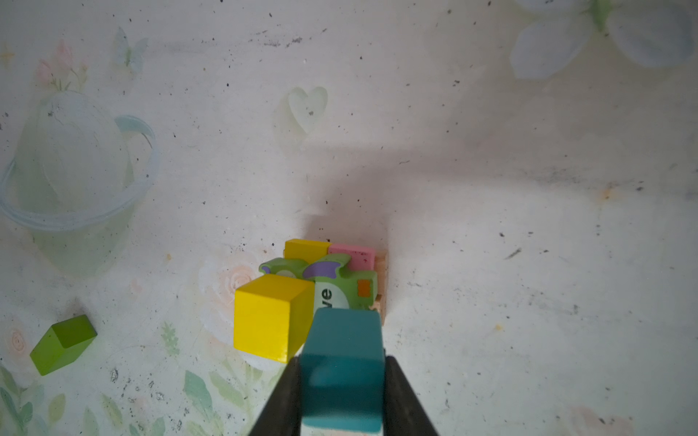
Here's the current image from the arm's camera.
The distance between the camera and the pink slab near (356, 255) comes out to 15 cm.
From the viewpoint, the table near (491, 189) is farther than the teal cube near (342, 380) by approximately 8 cm.
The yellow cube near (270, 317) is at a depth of 11 cm.
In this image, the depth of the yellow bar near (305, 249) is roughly 16 cm.
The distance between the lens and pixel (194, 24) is 21 cm.
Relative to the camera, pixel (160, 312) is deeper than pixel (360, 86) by 8 cm.
